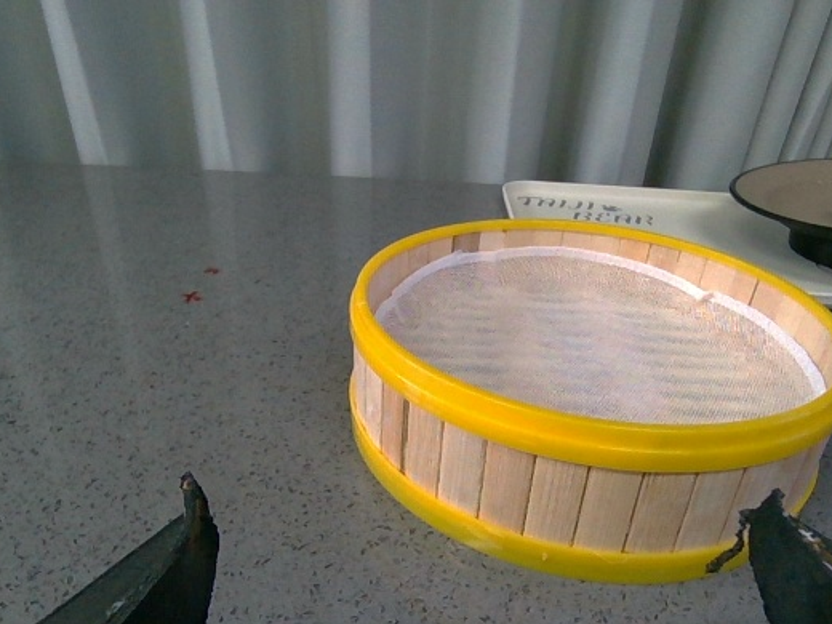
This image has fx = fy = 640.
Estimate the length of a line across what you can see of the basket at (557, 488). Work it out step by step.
Real size ≈ 18.2 cm
Edges: (354, 348), (821, 452)
Size in the image = sqrt((821 - 354)^2 + (452 - 348)^2) = 478 px
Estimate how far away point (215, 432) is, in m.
0.302
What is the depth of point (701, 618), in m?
0.222
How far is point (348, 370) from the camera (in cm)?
35.5
